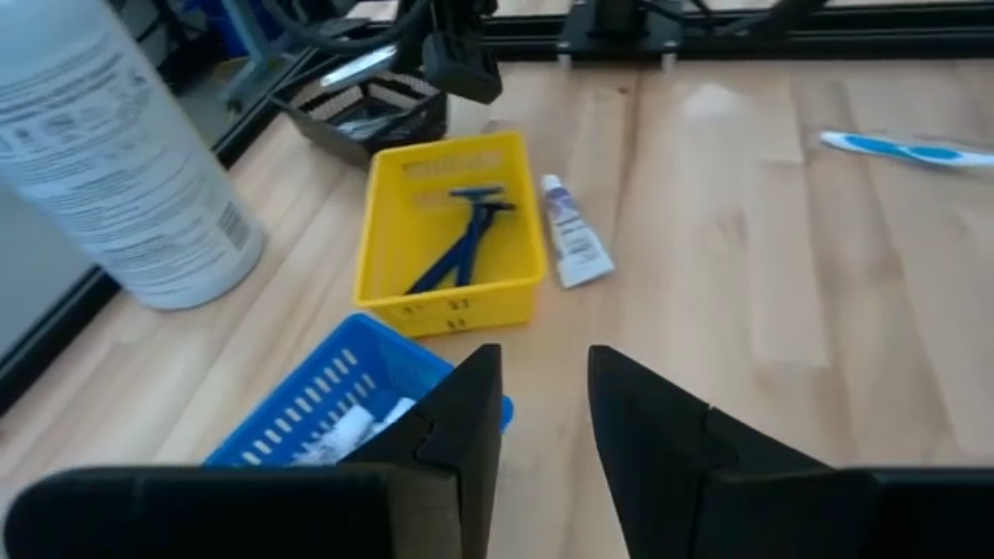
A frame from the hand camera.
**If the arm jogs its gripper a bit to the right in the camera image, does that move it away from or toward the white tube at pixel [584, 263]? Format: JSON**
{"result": "toward"}

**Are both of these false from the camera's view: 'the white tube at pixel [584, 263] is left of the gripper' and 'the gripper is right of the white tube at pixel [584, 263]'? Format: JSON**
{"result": "yes"}

